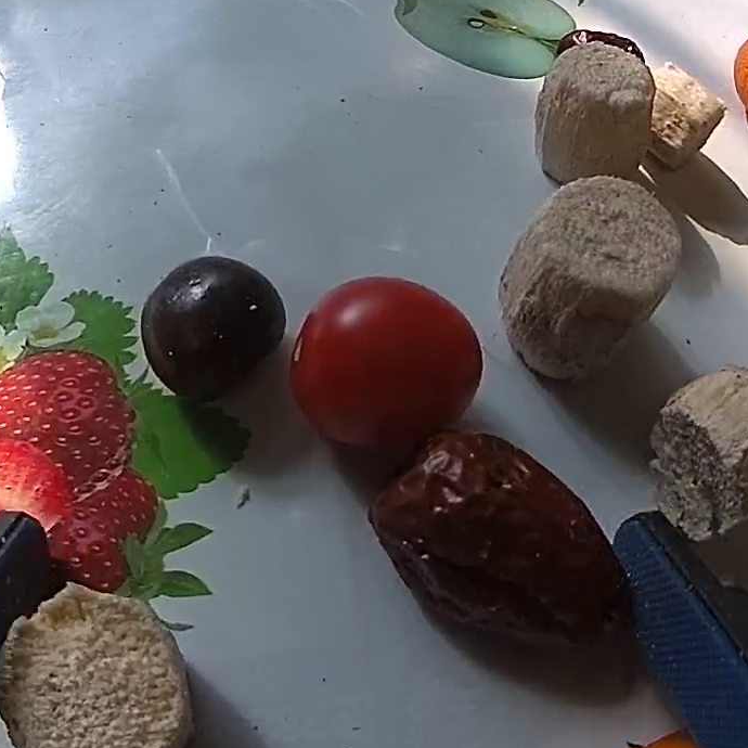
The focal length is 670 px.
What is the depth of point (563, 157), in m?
0.148
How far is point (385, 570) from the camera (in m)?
0.110
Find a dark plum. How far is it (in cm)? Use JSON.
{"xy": [217, 317], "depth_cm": 11.4}
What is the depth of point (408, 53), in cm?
18.0
